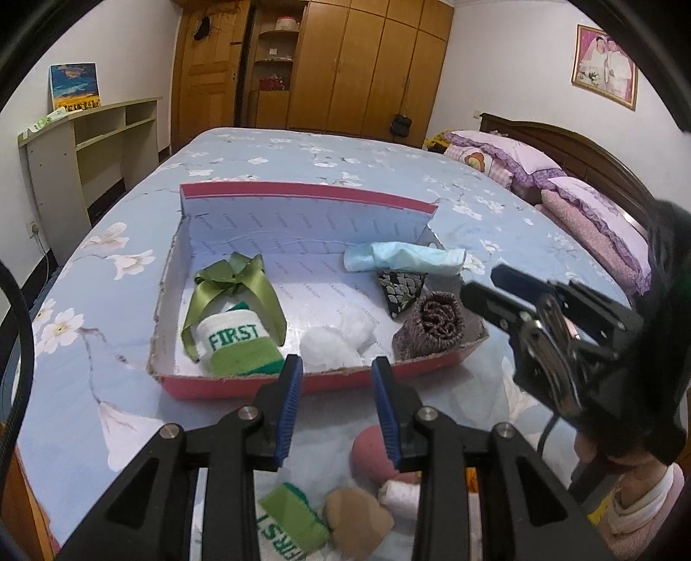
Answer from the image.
[request] Identify the one closer to the camera: point (324, 390) or point (178, 164).
[reply] point (324, 390)
[request] What's the straight distance from point (363, 292) over to point (354, 498)? Measure in cm. No need to be exact.
[reply] 20 centimeters
[request] Quick one: depth of point (363, 292)? Measure in cm. No need to be exact.
[reply] 28 centimeters
